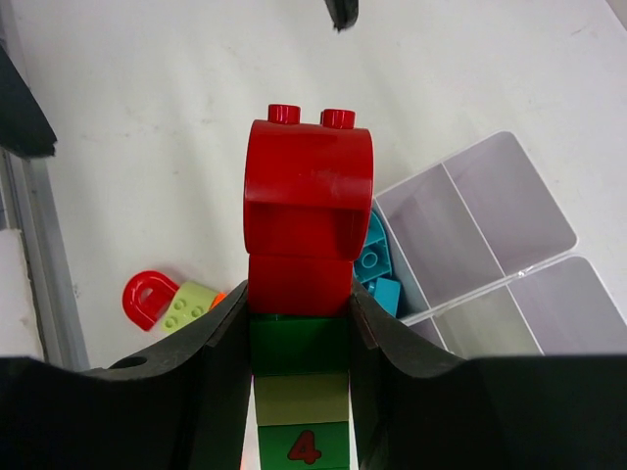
> Between point (22, 278) and point (241, 383), which is further from where the shot was taken?
point (22, 278)
> Between point (4, 153) and point (578, 330), which is further from where the shot was taken?
point (4, 153)
> Point (380, 102) closer than 94 cm to the lens? Return a boolean.
true
> Work out how far point (340, 59) is from the camera's viewpoint. Give it in cm.
43.6 cm
> Give the depth of point (365, 435) relative to the camera. Give it in cm.
8.5 cm
